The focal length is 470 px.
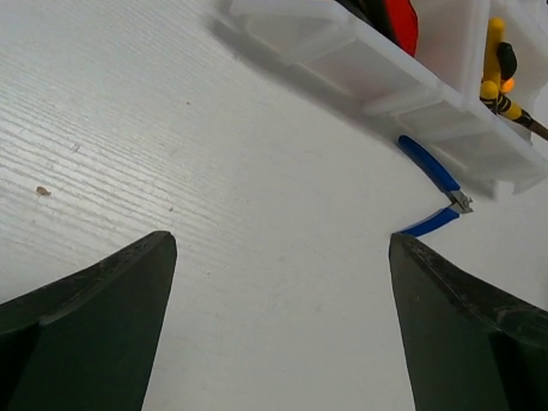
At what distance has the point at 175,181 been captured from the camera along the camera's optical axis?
29.3 centimetres

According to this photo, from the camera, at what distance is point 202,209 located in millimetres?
303

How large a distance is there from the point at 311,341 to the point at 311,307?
2.4 centimetres

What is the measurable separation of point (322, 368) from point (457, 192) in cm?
21.9

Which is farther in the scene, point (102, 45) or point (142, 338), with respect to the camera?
point (102, 45)

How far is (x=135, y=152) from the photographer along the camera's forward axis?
0.28m

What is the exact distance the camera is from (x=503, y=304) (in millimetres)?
87

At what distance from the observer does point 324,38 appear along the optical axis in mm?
298

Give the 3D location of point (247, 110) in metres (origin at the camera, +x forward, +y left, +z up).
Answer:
(0.327, 0.018, 0.066)

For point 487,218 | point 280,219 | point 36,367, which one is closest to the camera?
point 36,367

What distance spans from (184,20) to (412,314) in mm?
256

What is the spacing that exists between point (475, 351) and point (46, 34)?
0.879 feet

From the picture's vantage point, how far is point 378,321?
1.250 feet

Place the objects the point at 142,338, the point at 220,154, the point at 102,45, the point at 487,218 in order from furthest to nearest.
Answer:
the point at 487,218 > the point at 220,154 > the point at 102,45 > the point at 142,338

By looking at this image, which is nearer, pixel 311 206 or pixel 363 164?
pixel 311 206

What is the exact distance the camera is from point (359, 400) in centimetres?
36.3

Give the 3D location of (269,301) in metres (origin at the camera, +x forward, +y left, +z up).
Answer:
(0.325, 0.003, -0.066)

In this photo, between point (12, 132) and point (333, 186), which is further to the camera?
point (333, 186)

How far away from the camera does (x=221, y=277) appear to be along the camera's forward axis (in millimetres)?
306

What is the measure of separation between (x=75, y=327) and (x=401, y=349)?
13.81 inches

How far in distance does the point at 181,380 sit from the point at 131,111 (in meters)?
0.16

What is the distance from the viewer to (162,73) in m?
0.29

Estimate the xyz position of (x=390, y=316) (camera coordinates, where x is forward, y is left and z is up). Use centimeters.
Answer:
(39.0, -9.7, -9.2)
